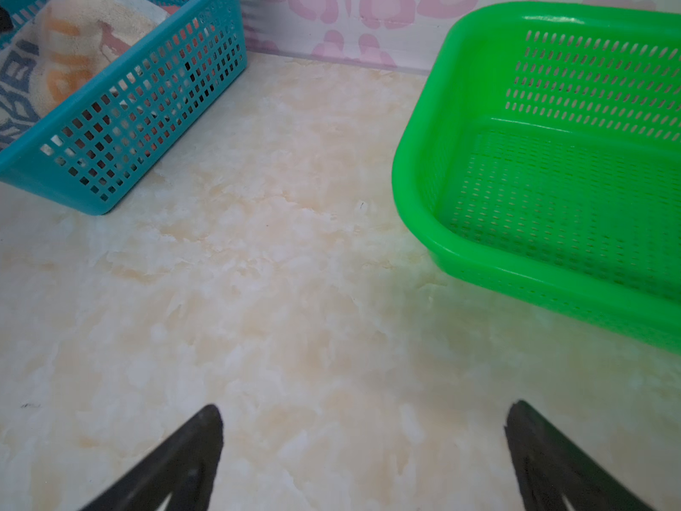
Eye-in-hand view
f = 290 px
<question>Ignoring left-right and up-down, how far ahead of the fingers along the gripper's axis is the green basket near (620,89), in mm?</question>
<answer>The green basket near (620,89) is 246 millimeters ahead.</answer>
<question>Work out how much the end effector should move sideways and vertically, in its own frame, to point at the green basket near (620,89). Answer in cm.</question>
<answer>It's 24.9 centimeters right and 9.7 centimeters up in the gripper's frame.</answer>
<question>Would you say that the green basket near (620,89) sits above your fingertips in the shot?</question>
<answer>Yes.</answer>
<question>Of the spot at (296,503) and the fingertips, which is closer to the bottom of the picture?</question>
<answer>The spot at (296,503) is closer to the bottom edge than the fingertips.</answer>
